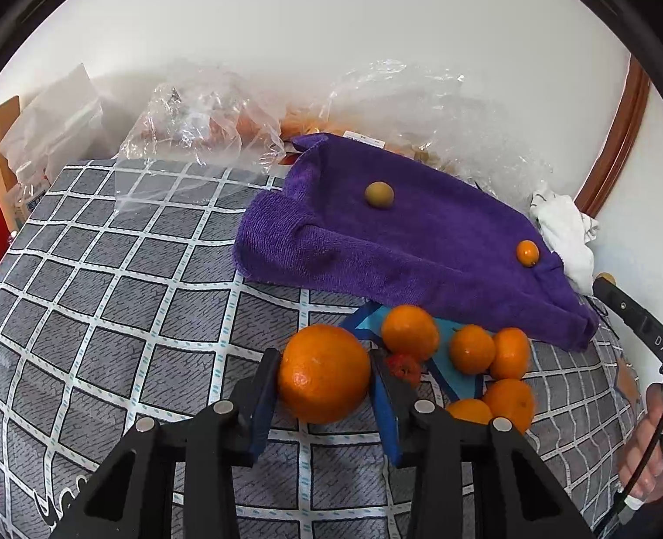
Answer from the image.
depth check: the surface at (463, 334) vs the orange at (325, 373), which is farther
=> surface at (463, 334)
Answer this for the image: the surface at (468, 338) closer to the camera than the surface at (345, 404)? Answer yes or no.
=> No.
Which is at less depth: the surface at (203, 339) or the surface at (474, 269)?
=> surface at (203, 339)
